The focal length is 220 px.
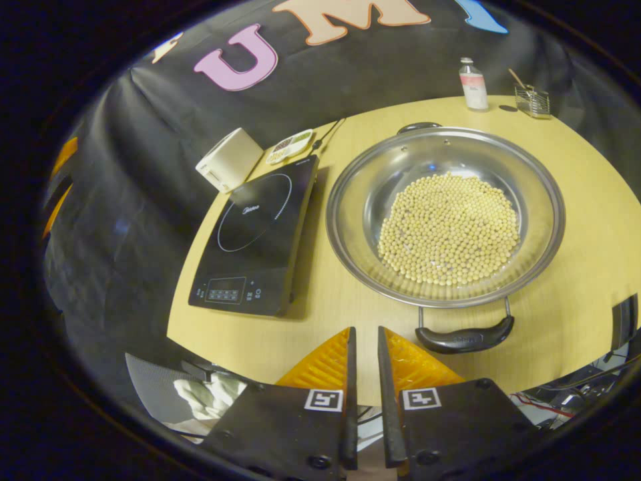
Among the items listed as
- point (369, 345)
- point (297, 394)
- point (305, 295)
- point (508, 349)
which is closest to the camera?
point (297, 394)

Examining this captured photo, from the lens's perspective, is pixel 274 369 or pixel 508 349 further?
pixel 274 369

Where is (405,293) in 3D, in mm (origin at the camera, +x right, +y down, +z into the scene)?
(74, 54, 174)

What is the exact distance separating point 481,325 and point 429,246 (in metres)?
0.122

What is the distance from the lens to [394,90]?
18.93 inches

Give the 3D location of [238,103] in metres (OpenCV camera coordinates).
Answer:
(-0.302, -0.505, 0.533)

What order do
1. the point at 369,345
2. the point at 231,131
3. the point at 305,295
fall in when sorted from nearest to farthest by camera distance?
the point at 369,345 < the point at 305,295 < the point at 231,131

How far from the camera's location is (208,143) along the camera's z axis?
64.5cm

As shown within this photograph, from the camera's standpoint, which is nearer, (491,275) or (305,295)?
(491,275)

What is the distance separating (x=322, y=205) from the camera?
1.282 ft

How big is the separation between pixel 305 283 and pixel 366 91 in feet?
2.110

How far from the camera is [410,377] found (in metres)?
0.074

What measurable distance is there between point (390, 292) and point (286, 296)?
13.5 centimetres

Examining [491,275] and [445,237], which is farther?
[445,237]

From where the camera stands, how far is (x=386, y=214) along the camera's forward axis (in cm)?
28.1

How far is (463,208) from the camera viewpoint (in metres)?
0.223

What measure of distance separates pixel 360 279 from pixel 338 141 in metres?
0.487

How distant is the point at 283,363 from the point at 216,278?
0.189 m

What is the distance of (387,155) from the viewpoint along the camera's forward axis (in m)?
0.268

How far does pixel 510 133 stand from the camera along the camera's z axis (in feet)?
0.848

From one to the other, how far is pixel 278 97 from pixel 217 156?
0.286 metres

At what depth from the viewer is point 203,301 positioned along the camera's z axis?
0.324 meters

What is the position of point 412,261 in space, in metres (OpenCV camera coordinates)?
(0.106, 0.028, 0.230)
